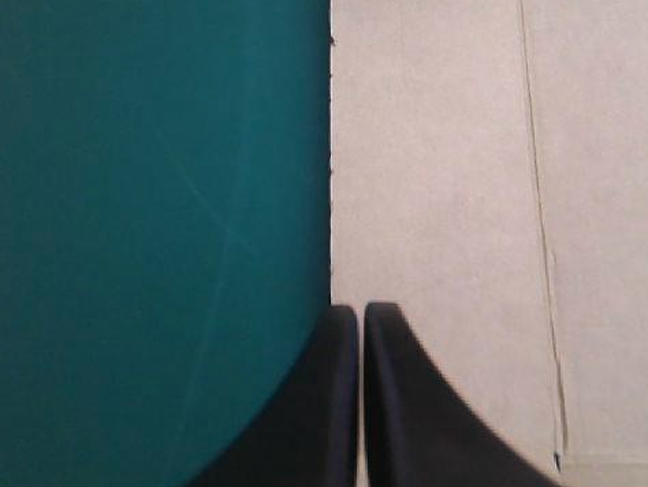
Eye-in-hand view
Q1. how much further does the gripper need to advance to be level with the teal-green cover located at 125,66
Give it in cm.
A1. Approximately 25.9 cm.

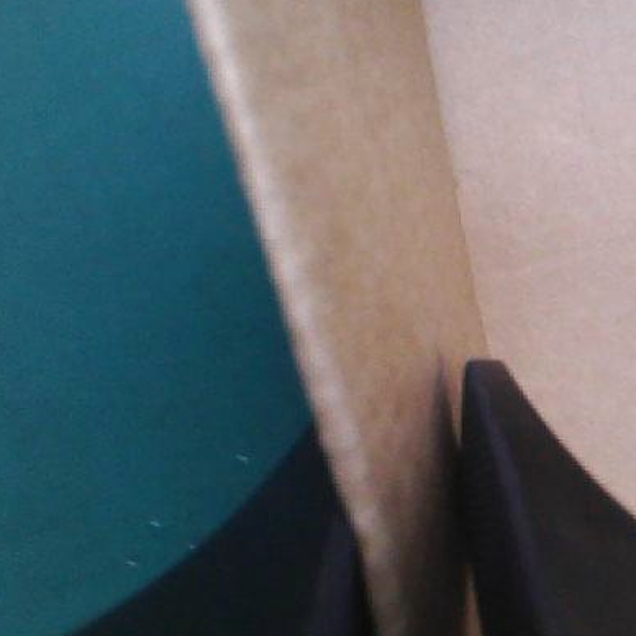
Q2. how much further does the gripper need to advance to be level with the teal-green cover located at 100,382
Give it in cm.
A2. Approximately 7.4 cm.

